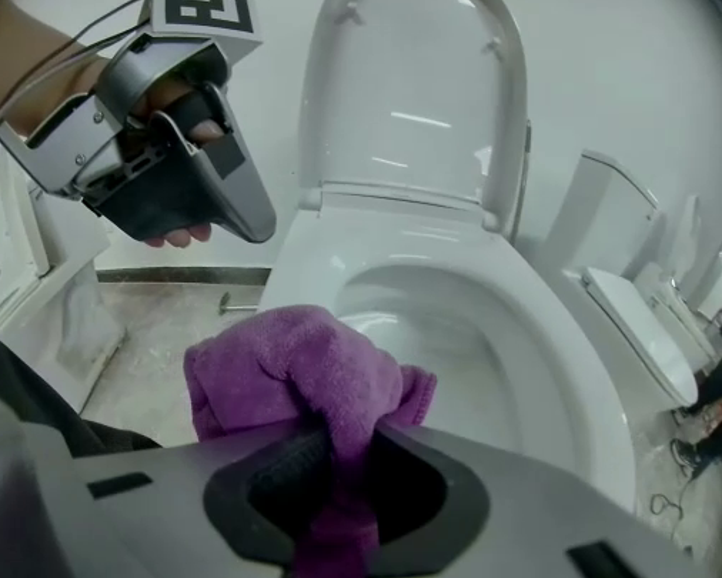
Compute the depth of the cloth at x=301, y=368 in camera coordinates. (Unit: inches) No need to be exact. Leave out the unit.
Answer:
4
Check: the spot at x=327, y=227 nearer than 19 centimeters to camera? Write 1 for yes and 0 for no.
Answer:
0
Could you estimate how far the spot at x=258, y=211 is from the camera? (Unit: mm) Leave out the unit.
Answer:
136
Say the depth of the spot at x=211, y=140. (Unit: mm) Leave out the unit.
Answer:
91
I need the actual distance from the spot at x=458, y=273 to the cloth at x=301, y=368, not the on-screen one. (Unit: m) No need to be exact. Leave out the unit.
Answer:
0.27
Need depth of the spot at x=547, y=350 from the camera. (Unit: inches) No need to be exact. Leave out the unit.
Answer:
8
